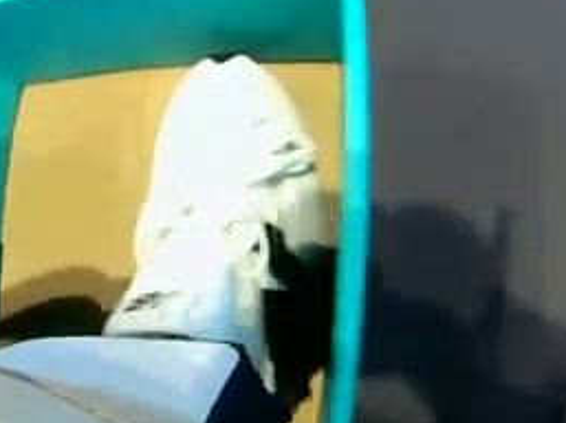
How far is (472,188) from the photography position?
0.318 meters

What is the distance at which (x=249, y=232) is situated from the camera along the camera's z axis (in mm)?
207

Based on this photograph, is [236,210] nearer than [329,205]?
Yes

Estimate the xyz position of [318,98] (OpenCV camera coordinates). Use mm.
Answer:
(27, -83, 334)

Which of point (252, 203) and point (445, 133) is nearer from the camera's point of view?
point (252, 203)

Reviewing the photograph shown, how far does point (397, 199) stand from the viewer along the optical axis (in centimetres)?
32.3

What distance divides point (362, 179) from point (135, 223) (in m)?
0.208

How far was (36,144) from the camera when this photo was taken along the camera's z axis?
0.355m

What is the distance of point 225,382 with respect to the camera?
0.357 ft

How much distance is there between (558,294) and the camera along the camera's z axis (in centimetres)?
30.1

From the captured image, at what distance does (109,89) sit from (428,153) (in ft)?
0.824

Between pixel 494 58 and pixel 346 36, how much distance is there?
0.655 feet

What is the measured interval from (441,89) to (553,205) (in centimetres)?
11.9

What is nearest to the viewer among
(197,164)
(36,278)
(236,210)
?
(236,210)

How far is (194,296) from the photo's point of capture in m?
0.177

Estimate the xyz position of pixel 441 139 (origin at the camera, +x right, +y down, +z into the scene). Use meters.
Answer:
(0.116, -0.055, 0.326)

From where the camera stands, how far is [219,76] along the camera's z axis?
0.278 metres

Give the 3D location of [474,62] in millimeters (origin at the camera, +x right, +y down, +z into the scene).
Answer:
(150, -120, 331)

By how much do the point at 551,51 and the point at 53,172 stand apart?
0.422 m

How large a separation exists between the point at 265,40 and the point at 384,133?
0.345 ft

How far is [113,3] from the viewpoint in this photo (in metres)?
0.252

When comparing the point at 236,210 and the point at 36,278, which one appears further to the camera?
the point at 36,278

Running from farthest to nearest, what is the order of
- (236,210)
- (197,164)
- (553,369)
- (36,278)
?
(36,278) → (553,369) → (197,164) → (236,210)
